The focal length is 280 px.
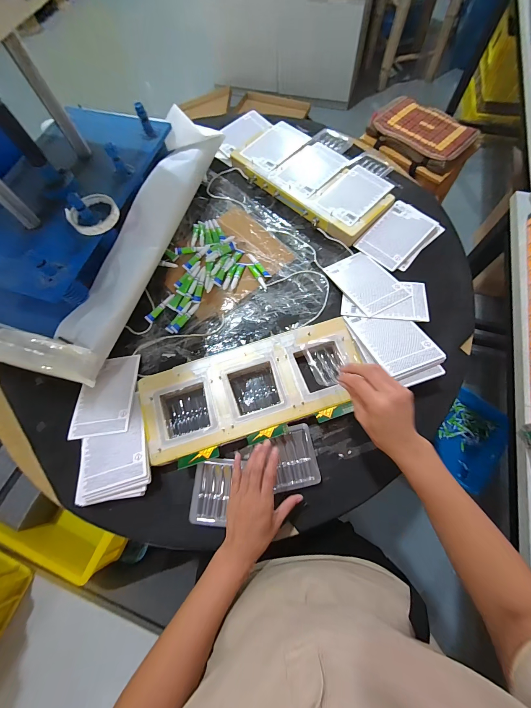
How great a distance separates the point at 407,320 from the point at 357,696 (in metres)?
0.523

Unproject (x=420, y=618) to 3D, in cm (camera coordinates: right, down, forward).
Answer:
(21.0, 35.7, 37.5)

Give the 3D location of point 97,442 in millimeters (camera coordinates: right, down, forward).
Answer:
(-306, 161, 519)

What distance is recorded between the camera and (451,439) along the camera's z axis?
1241mm

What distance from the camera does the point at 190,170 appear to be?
2.210ft

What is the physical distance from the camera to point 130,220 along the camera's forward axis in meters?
0.603

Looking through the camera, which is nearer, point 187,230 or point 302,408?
point 302,408

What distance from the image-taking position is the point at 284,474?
1.640 feet

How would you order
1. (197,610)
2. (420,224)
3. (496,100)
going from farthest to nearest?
(496,100) > (420,224) > (197,610)

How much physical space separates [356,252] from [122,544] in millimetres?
967

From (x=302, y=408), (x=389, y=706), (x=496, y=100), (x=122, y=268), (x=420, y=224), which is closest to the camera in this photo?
(x=389, y=706)

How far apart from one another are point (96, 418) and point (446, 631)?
1195mm

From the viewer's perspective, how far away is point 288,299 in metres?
0.643

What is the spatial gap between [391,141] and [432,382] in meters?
1.041

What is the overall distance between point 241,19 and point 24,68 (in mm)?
2005

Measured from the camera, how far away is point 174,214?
65.5cm

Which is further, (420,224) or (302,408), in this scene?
(420,224)

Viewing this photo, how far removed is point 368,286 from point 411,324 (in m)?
0.124

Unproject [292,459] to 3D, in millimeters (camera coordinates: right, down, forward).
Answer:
(49, 191, 506)

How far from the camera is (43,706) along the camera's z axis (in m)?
0.590

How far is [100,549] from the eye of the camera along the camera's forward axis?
2.099 feet

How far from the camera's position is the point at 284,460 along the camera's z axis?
0.506 m

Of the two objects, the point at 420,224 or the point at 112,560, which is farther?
the point at 112,560
